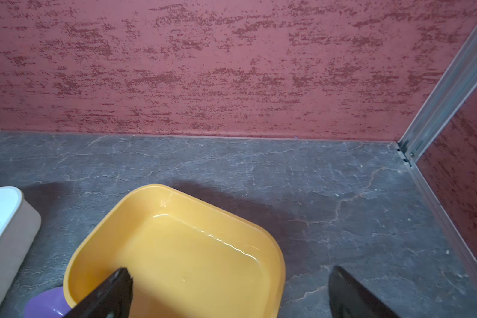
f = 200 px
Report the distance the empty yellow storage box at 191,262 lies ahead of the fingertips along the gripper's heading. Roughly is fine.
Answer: About 14 centimetres
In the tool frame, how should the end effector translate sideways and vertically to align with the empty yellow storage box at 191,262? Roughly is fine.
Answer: Left 5 centimetres; down 17 centimetres
